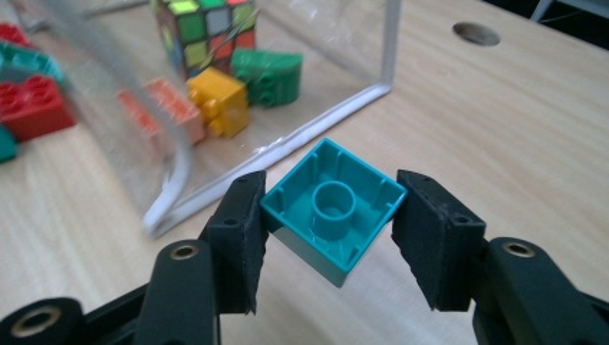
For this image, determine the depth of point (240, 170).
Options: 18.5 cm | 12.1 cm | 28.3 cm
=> 18.5 cm
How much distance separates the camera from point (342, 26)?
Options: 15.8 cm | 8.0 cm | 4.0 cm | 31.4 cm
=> 31.4 cm
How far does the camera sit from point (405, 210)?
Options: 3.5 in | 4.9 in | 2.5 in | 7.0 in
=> 3.5 in
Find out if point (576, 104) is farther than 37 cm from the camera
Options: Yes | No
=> No
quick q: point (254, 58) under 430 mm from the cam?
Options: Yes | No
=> Yes
